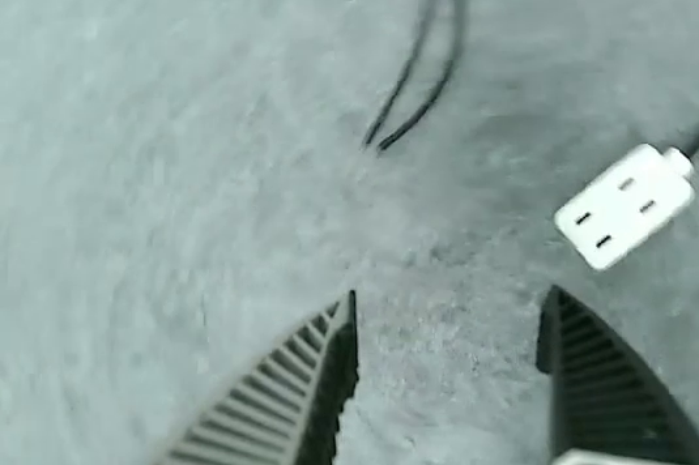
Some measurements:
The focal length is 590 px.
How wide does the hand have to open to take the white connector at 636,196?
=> 1.3in
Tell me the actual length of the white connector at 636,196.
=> 2.3in
